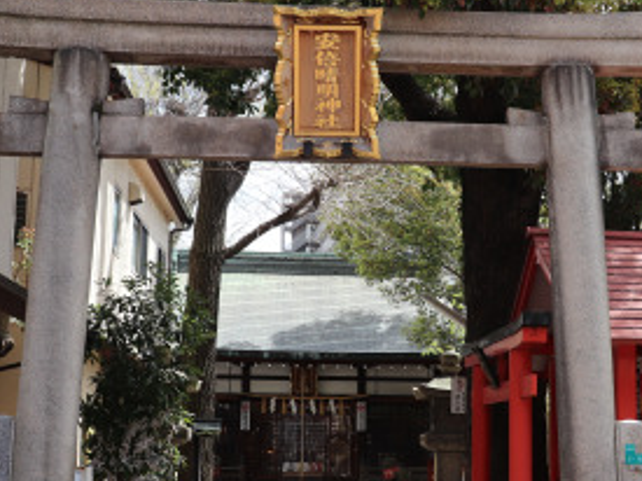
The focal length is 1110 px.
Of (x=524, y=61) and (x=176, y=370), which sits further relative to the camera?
(x=176, y=370)

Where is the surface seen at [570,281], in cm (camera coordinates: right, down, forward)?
(178, 29, 781)

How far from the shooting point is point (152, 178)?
23856mm

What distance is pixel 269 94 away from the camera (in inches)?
552

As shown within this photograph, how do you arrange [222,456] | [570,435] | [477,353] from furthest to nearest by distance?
[222,456] → [477,353] → [570,435]

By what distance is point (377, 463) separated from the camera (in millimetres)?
26028

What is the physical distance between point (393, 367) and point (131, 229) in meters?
7.38

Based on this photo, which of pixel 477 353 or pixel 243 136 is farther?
pixel 477 353

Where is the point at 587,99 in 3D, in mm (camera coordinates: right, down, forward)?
(1961, -1046, 8117)

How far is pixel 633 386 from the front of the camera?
31.3 feet

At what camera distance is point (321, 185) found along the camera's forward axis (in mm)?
22553

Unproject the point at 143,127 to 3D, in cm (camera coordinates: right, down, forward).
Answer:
(-126, -80, 826)

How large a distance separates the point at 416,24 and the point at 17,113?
2.96 meters

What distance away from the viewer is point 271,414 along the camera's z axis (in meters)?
26.5

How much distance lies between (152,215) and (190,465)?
866cm

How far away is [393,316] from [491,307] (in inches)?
613

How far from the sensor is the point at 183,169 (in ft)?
100.0

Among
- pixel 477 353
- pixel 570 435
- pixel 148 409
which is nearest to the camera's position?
pixel 570 435

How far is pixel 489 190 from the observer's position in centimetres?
1248

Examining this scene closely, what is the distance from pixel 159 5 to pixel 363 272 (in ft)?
58.2

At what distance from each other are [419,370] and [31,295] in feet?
63.5

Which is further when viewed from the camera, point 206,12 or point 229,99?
point 229,99

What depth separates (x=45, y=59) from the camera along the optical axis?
28.4ft
